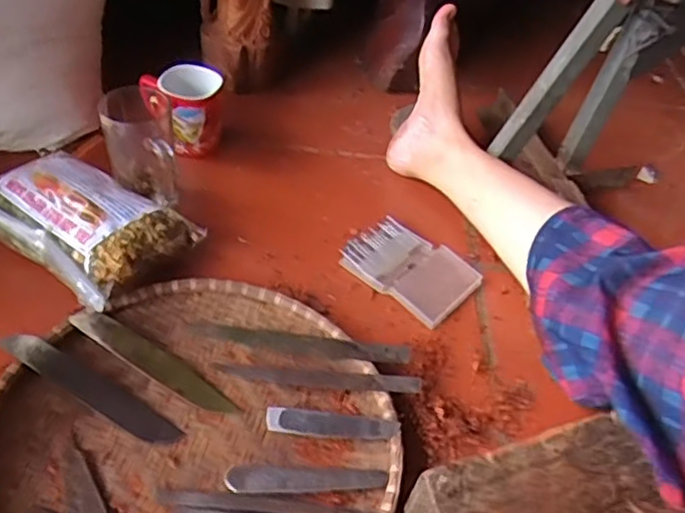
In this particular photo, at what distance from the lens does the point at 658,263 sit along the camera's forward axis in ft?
1.855

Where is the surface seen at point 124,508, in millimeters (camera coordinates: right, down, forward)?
(-171, 199, 497)

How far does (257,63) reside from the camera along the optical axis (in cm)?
92.5

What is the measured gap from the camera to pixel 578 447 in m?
0.505

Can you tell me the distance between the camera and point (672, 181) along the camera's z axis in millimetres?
876

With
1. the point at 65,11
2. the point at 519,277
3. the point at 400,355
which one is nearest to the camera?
the point at 400,355

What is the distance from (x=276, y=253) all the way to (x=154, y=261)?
141 mm

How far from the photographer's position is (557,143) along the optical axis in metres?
0.831

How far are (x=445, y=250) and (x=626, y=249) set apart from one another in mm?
205

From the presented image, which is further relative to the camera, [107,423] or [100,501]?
[107,423]

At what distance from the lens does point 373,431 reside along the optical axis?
1.796ft

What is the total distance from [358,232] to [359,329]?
138mm

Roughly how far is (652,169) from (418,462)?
0.574 metres

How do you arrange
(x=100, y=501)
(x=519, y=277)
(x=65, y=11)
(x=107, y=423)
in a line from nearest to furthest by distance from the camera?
(x=100, y=501) → (x=107, y=423) → (x=519, y=277) → (x=65, y=11)

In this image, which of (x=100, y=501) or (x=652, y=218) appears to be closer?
(x=100, y=501)

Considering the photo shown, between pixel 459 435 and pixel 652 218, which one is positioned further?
pixel 652 218

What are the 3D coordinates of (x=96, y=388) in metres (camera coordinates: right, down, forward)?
(-0.217, 0.116, 0.556)

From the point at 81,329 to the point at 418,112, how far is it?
47.9 centimetres

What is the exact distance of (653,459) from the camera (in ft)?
1.676

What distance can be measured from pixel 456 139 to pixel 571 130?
13.9 centimetres

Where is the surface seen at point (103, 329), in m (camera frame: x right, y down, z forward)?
(-0.225, 0.068, 0.593)

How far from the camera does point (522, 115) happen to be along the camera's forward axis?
2.453 ft

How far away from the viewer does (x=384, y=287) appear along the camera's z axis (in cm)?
69.2
